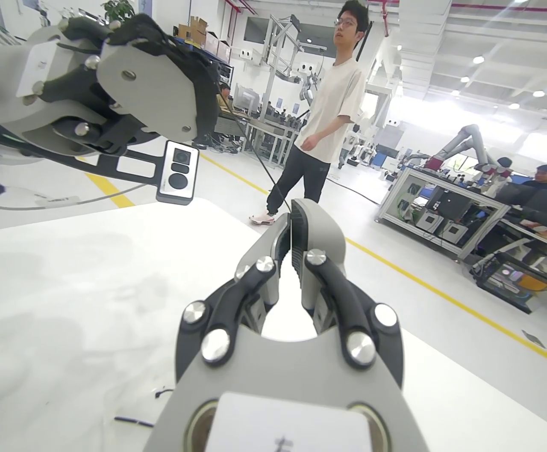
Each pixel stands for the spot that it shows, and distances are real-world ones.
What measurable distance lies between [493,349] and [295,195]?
2.461m

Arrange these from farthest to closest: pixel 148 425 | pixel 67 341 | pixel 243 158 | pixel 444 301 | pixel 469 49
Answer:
1. pixel 469 49
2. pixel 243 158
3. pixel 444 301
4. pixel 67 341
5. pixel 148 425

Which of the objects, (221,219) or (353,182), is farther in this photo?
(353,182)

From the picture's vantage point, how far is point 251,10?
547.7 cm

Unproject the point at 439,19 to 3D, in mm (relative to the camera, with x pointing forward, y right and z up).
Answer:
(3749, 2961, 3808)

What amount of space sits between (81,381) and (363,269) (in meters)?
1.880

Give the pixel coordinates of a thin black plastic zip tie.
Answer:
(267, 170)

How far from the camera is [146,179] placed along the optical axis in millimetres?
208

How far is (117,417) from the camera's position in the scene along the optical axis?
0.610 ft

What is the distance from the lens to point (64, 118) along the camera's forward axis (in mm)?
109

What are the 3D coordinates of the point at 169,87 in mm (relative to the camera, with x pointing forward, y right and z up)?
(105, -67, 69)

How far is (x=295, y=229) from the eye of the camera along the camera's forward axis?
0.373 ft

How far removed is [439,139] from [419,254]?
4636 millimetres

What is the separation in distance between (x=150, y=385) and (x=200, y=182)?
2328 mm

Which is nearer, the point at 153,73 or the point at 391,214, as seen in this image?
the point at 153,73

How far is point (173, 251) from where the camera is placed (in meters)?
0.395

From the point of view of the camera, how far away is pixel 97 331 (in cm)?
24.0

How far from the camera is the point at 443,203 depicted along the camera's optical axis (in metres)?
2.762
